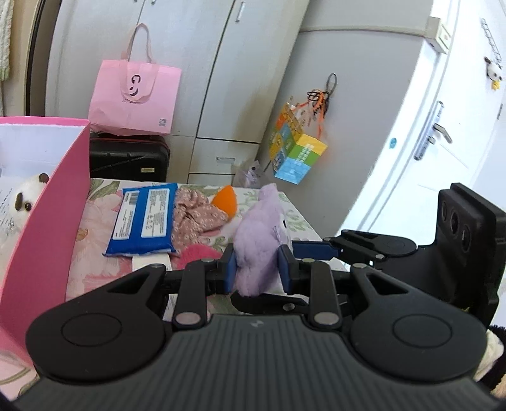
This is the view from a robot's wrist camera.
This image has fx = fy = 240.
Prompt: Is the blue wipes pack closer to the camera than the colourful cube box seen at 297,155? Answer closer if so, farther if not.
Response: closer

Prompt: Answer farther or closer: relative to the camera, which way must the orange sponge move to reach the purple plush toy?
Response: closer

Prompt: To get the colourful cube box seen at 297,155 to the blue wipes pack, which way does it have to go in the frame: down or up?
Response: down

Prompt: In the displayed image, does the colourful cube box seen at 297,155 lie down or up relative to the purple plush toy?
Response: up

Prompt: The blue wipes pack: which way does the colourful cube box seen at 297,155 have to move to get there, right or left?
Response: left

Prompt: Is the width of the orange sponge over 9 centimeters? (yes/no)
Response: no

